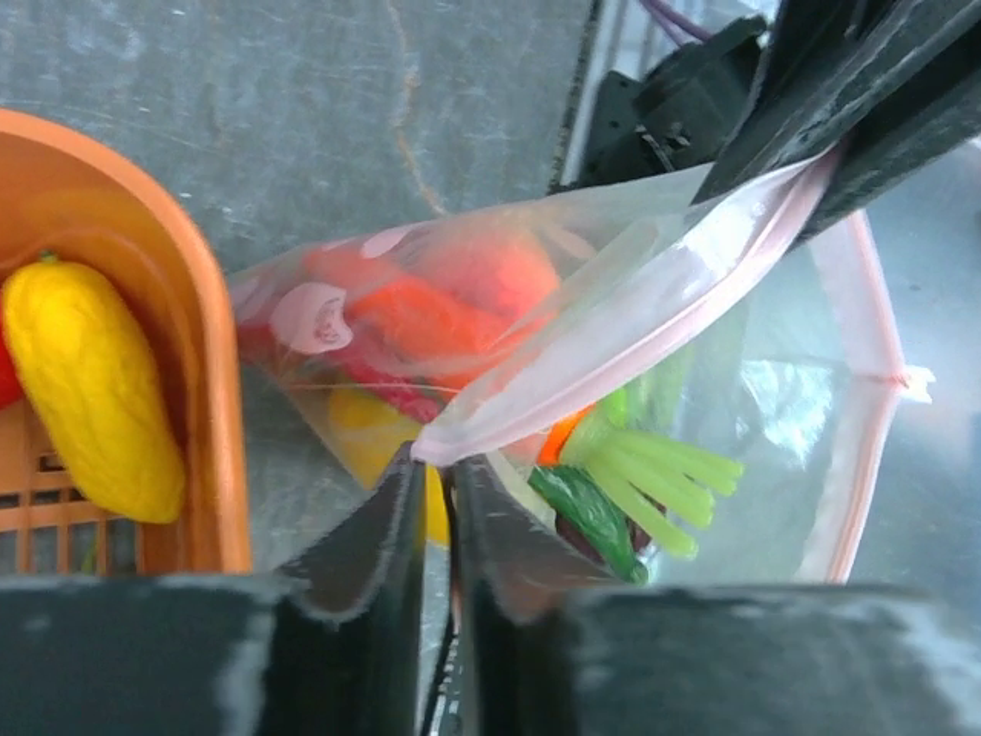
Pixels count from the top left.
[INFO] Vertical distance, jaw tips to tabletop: 23.6 centimetres
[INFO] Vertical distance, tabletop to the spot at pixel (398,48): 0.0 centimetres
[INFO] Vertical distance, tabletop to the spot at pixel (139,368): 8.5 centimetres
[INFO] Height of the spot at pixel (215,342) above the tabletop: 16.6 centimetres
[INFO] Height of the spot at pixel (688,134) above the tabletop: 11.1 centimetres
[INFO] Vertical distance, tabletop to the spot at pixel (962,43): 32.0 centimetres
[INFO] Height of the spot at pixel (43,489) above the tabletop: 2.0 centimetres
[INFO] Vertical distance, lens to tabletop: 37.7 centimetres
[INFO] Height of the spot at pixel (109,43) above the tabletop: 0.0 centimetres
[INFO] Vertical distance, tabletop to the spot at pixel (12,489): 2.0 centimetres
